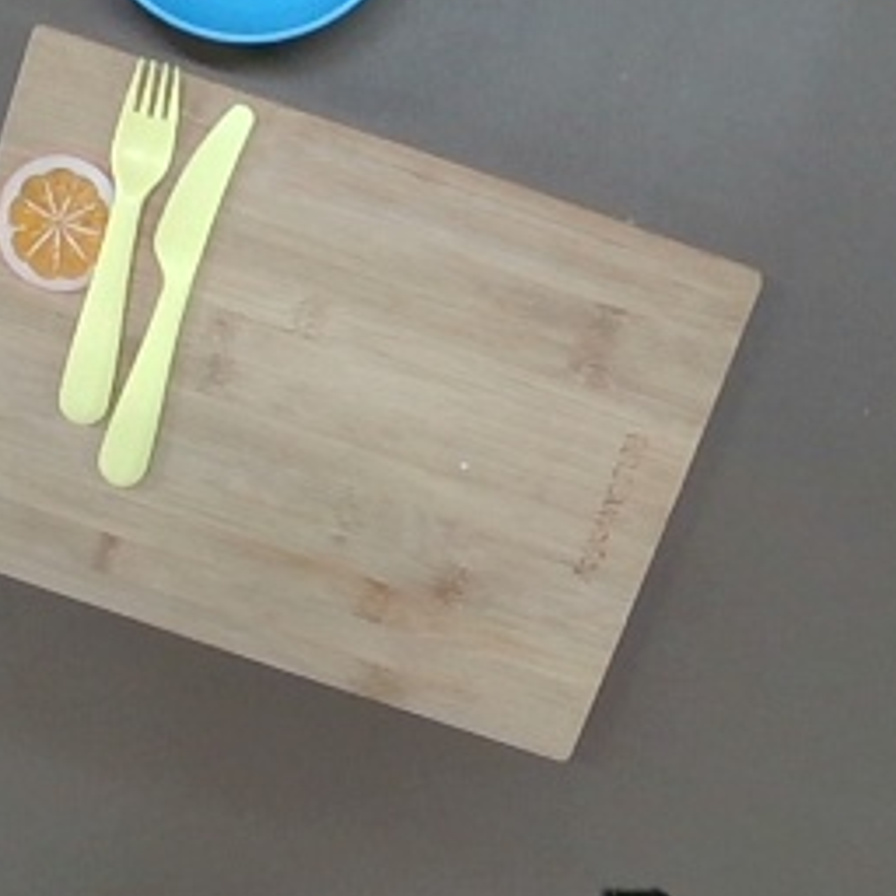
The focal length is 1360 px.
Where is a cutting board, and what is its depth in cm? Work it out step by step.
Pixel: (453, 376)
Endpoints: (232, 650), (407, 147)
Size in the image = √((407 − 232)² + (650 − 147)²) = 533 px
True size ≈ 23.7 cm
Distance = focal length × true size ÷ size in the image = 1360 × 23.7 ÷ 533 = 60.5 cm
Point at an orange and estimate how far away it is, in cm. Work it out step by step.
Pixel: (54, 201)
Endpoints: (30, 280), (71, 157)
Size in the image = √((71 − 30)² + (280 − 157)²) = 130 px
True size ≈ 5.6 cm
Distance = focal length × true size ÷ size in the image = 1360 × 5.6 ÷ 130 = 58.6 cm
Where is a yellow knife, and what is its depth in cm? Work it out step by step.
Pixel: (180, 243)
Endpoints: (112, 480), (224, 112)
Size in the image = √((224 − 112)² + (480 − 112)²) = 385 px
True size ≈ 16.8 cm
Distance = focal length × true size ÷ size in the image = 1360 × 16.8 ÷ 385 = 59.3 cm
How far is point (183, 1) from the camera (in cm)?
54.6
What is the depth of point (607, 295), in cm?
58.3
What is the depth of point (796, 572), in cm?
61.2
